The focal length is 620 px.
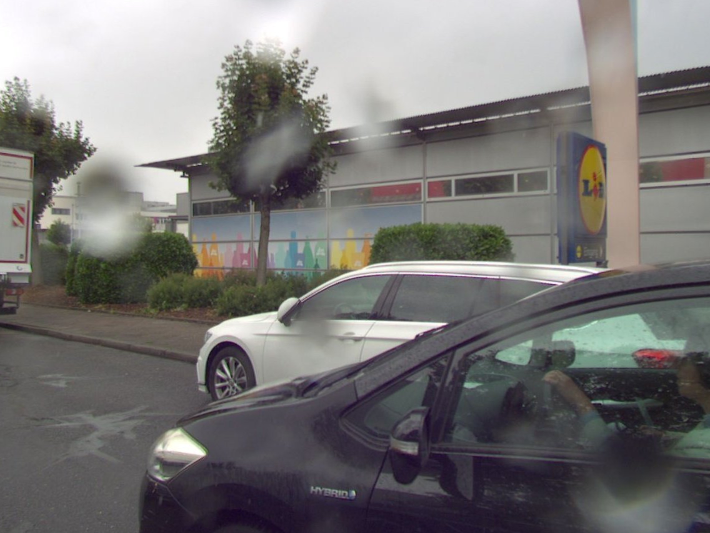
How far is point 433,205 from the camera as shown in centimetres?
1817

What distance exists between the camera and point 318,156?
14.4 meters

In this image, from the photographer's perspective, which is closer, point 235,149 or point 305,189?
point 235,149

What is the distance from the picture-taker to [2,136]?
20.4 m

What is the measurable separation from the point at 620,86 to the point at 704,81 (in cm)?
464

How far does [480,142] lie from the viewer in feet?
56.4

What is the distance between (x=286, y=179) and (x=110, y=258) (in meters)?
5.55

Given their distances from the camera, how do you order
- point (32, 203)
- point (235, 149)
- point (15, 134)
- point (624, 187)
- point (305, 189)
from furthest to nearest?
point (15, 134)
point (305, 189)
point (235, 149)
point (32, 203)
point (624, 187)

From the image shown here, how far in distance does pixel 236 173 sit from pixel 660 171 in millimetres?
9641

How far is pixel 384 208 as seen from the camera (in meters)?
19.2

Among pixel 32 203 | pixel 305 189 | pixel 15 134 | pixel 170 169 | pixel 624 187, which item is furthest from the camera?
pixel 170 169

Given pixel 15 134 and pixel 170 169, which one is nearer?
pixel 15 134

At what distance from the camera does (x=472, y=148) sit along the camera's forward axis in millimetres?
17355

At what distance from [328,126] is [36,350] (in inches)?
338

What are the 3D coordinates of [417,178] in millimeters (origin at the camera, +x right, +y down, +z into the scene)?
(1828, -2534, 18483)

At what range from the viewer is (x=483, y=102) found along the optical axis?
15.5m

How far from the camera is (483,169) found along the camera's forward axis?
17.2 meters

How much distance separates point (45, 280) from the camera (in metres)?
24.3

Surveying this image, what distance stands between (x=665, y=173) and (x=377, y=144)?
26.6 feet

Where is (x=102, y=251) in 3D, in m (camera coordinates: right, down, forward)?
(-6.90, -0.41, 16.59)

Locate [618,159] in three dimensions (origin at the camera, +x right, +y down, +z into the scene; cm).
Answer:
(437, -173, 1062)

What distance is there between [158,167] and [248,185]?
12.1 m

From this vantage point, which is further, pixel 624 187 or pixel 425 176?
pixel 425 176
